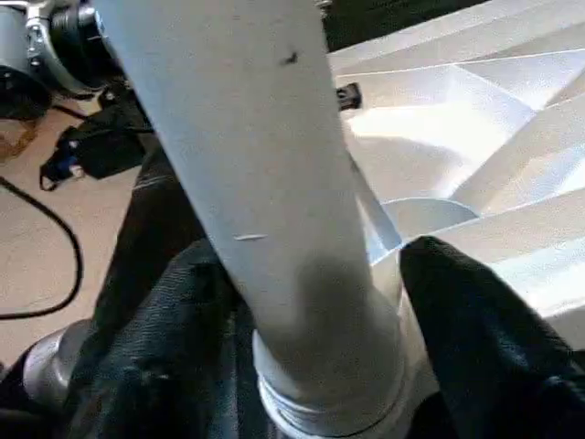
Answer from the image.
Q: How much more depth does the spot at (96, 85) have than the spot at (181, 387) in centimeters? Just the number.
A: 20.6
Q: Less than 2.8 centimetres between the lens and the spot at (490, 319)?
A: No
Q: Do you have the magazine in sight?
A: No
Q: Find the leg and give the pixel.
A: (257, 182)
